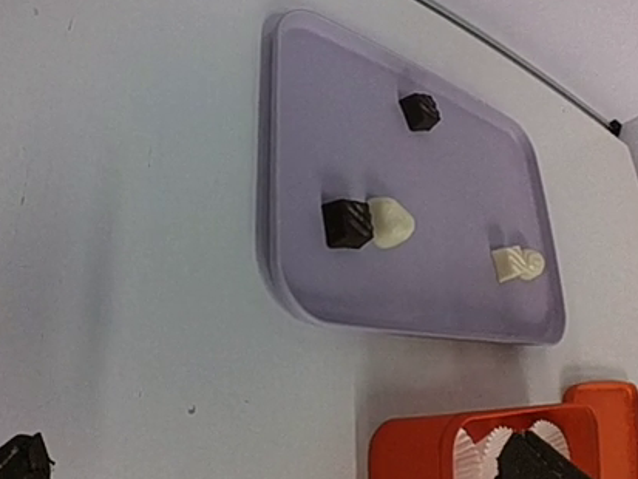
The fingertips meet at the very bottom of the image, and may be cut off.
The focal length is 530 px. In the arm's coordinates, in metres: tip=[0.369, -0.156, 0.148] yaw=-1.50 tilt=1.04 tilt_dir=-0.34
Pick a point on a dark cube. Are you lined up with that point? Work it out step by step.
Dark cube: at (345, 223)
Spot straight below the gripper: (87, 450)
Offset right in the picture: about 0.128 m
Offset up in the picture: about 0.131 m
Picture right, in the arm's axes = (cos(yaw), sin(yaw)) = (cos(-1.50), sin(-1.50)) = (0.071, -0.997)
Picture up, in the arm's axes = (-sin(yaw), cos(yaw)) = (0.997, 0.071)
Move = offset right * picture right + offset up * picture up = 0.128 * (0.071, -0.997) + 0.131 * (0.997, 0.071) = (0.140, -0.118) m
New position = tip + move = (0.369, -0.156) + (0.140, -0.118) = (0.509, -0.274) m
Distance to move = sqrt(0.140^2 + (-0.118)^2) = 0.183 m
Lined up (within 0.02 m)? 0.183 >= 0.02, so no
